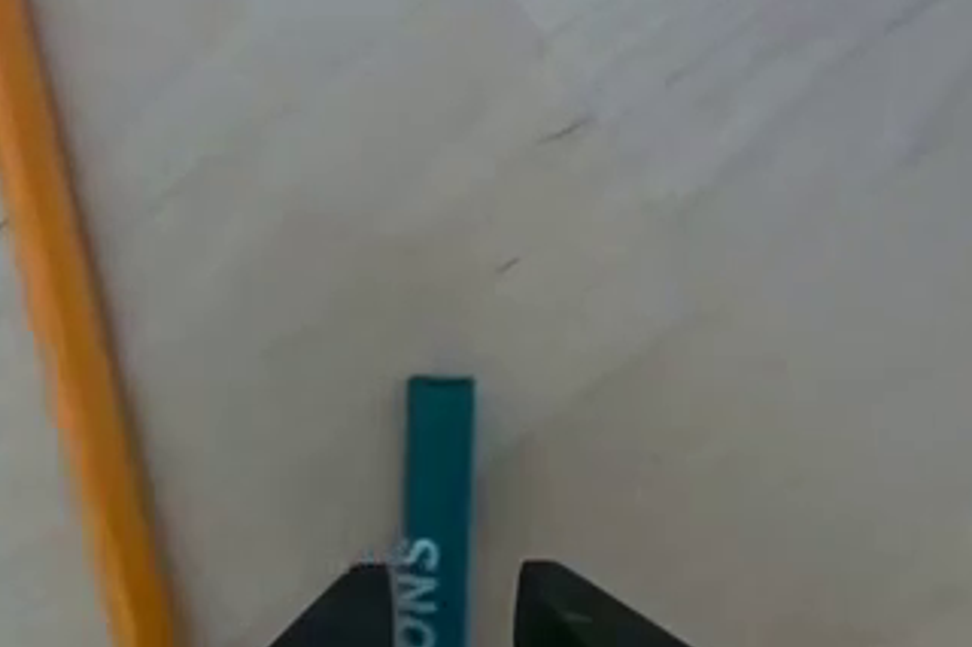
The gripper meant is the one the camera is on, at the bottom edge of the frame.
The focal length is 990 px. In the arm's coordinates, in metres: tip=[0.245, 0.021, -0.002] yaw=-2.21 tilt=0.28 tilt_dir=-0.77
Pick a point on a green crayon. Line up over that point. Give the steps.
Green crayon: pixel (423, 624)
Going straight down, the gripper lands at: (441, 609)
Gap right in the picture: about -0.002 m
Gap up in the picture: about -0.003 m
Picture right, in the arm's axes = (cos(yaw), sin(yaw)) = (cos(-2.21), sin(-2.21)) = (-0.597, -0.803)
Picture up, in the arm's axes = (-sin(yaw), cos(yaw)) = (0.803, -0.597)
Move = gap right * picture right + gap up * picture up = -0.002 * (-0.597, -0.803) + (-0.003) * (0.803, -0.597) = (-0.001, 0.003) m
Goal = tip + move = (0.245, 0.021) + (-0.001, 0.003) = (0.244, 0.024) m
Distance to move = sqrt((-0.001)^2 + 0.003^2) = 0.003 m
Lined up before the move (within 0.02 m)? 0.003 < 0.02, so yes
